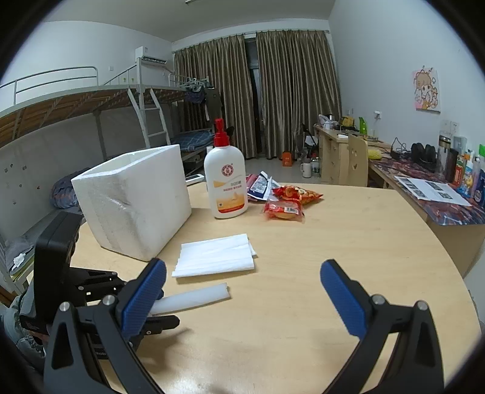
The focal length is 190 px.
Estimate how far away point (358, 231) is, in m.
0.294
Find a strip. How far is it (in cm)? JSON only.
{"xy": [194, 297], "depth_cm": 20.1}
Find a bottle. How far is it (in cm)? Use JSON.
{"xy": [226, 181], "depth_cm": 33.9}
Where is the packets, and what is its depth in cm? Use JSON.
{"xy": [287, 205], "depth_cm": 35.5}
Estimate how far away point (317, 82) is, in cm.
260.7
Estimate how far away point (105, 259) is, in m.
0.274
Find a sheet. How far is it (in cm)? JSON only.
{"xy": [215, 256], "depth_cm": 26.7}
